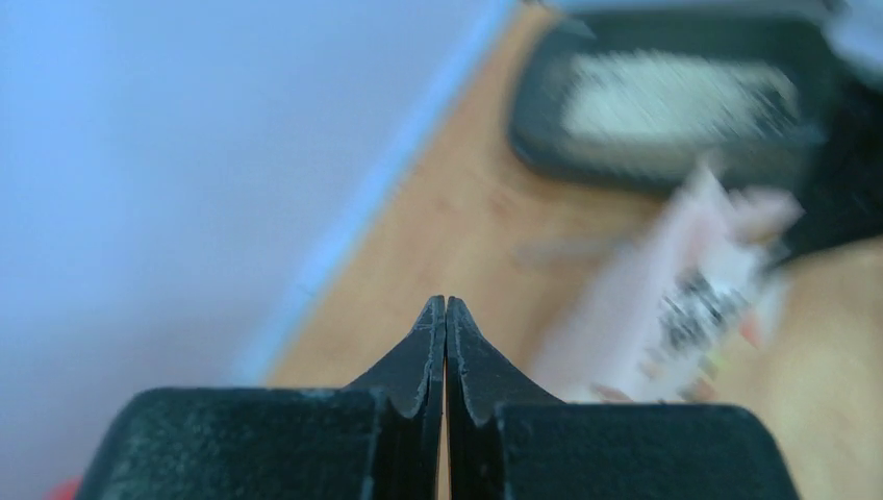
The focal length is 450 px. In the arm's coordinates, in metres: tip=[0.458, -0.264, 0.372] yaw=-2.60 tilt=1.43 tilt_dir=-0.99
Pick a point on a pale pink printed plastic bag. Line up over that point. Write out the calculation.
Pale pink printed plastic bag: at (679, 292)
Going straight down, the gripper lands at: (543, 447)
Error right in the picture ≈ 0.106 m
Error up in the picture ≈ 0.056 m
Picture right, in the arm's axes = (cos(yaw), sin(yaw)) = (cos(-2.60), sin(-2.60)) = (-0.857, -0.516)
Picture up, in the arm's axes = (-sin(yaw), cos(yaw)) = (0.516, -0.857)
Move = error right * picture right + error up * picture up = 0.106 * (-0.857, -0.516) + 0.056 * (0.516, -0.857) = (-0.062, -0.103) m
Goal = tip + move = (0.458, -0.264) + (-0.062, -0.103) = (0.396, -0.367) m
Length of the move = sqrt((-0.062)^2 + (-0.103)^2) = 0.120 m
Lined up already (within 0.02 m)? 0.120 >= 0.02, so no
